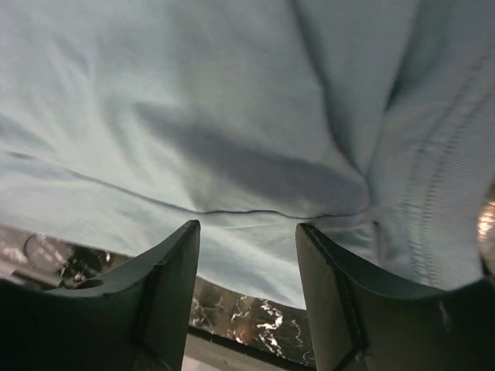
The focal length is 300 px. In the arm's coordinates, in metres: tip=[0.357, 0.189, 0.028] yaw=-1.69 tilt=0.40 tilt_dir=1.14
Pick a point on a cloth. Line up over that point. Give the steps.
Cloth: at (255, 117)
Going straight down, the gripper lands at: (256, 209)
Gap right in the image ≈ 0.000 m
Gap up in the image ≈ 0.053 m
Image right, in the arm's axes = (cos(yaw), sin(yaw)) = (cos(-1.69), sin(-1.69)) = (-0.119, -0.993)
Image up, in the arm's axes = (-sin(yaw), cos(yaw)) = (0.993, -0.119)
Move = gap right × image right + gap up × image up = 0.000 × (-0.119, -0.993) + 0.053 × (0.993, -0.119) = (0.053, -0.006) m
Goal = tip + move = (0.357, 0.189) + (0.053, -0.006) = (0.410, 0.183) m
Distance to move = √(0.053² + (-0.006)²) = 0.053 m
Lined up before the move (within 0.02 m)? 0.053 ≥ 0.02, so no
